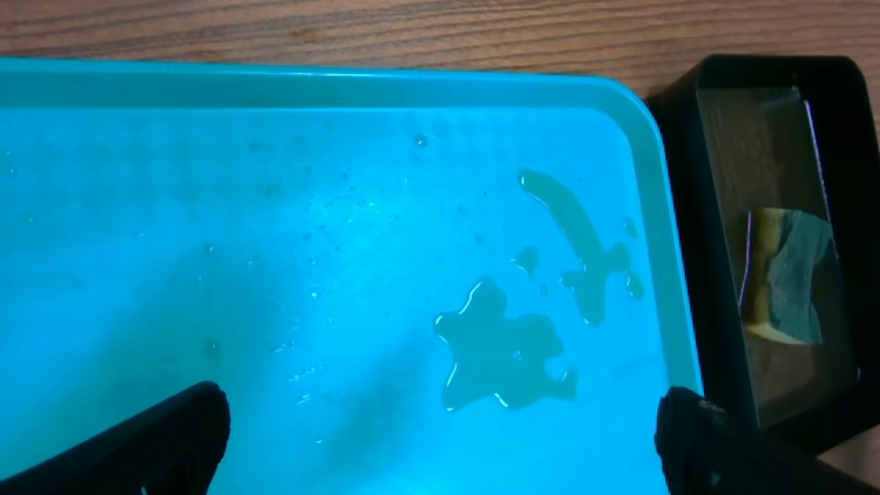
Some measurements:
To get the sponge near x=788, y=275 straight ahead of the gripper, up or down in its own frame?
Down.
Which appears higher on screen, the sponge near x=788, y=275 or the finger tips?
The sponge near x=788, y=275.
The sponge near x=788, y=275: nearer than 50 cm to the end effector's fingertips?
Yes.
